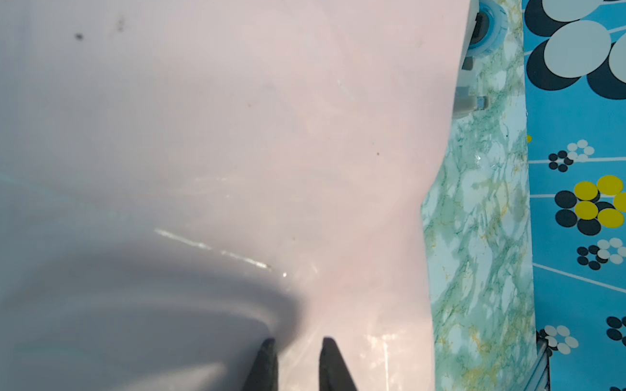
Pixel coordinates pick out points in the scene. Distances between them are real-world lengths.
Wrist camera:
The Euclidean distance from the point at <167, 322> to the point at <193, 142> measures 41 millimeters.
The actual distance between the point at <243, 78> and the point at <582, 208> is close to 629 millimeters.
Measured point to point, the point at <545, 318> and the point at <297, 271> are 665 millimeters apart.
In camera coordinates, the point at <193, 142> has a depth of 73 millimeters.
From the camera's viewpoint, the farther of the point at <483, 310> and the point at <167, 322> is the point at <483, 310>.
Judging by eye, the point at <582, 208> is 530 millimeters from the camera.
